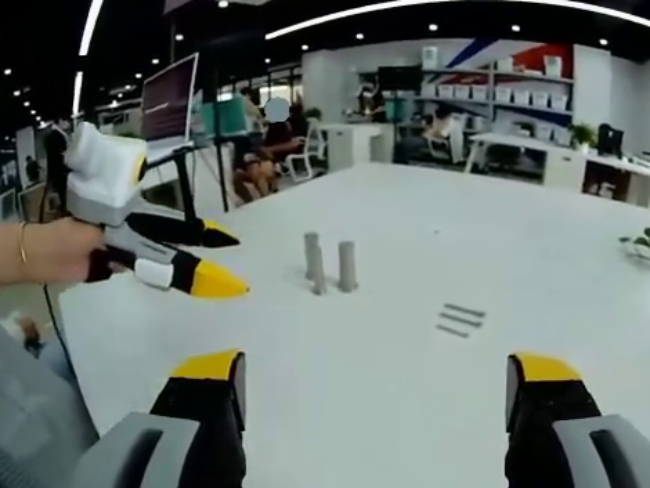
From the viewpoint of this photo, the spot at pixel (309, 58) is 537.3 centimeters away.
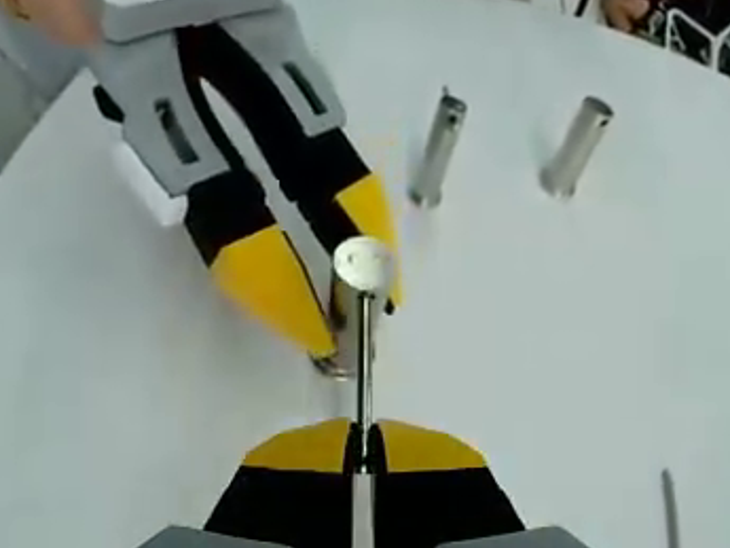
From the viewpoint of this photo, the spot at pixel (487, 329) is 20.0 centimeters away.
